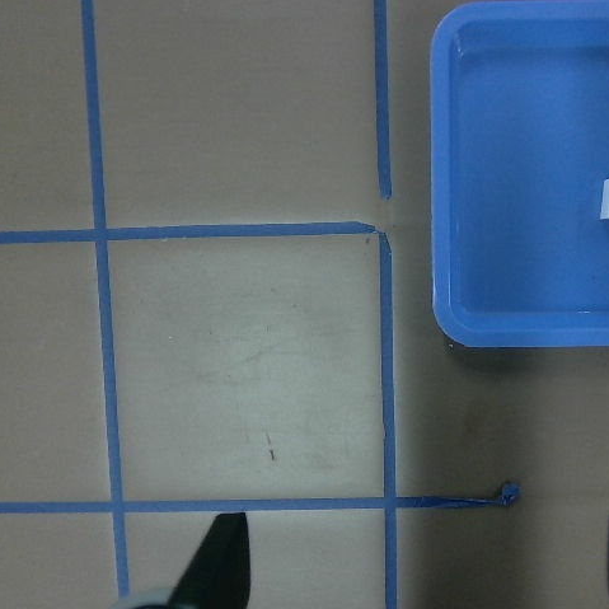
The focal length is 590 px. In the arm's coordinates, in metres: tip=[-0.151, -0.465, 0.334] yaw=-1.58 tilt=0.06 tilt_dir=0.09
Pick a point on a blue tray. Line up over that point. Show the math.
Blue tray: at (558, 97)
Going straight down, the gripper lands at: (406, 353)
Offset right in the picture ≈ 0.127 m
Offset up in the picture ≈ 0.209 m
Picture right, in the arm's axes = (cos(yaw), sin(yaw)) = (cos(-1.58), sin(-1.58)) = (-0.009, -1.000)
Picture up, in the arm's axes = (-sin(yaw), cos(yaw)) = (1.000, -0.009)
Move = offset right * picture right + offset up * picture up = 0.127 * (-0.009, -1.000) + 0.209 * (1.000, -0.009) = (0.208, -0.129) m
Target = tip + move = (-0.151, -0.465) + (0.208, -0.129) = (0.057, -0.594) m
Distance to move = sqrt(0.208^2 + (-0.129)^2) = 0.245 m
Lined up to begin with (within 0.02 m)? 0.245 >= 0.02, so no
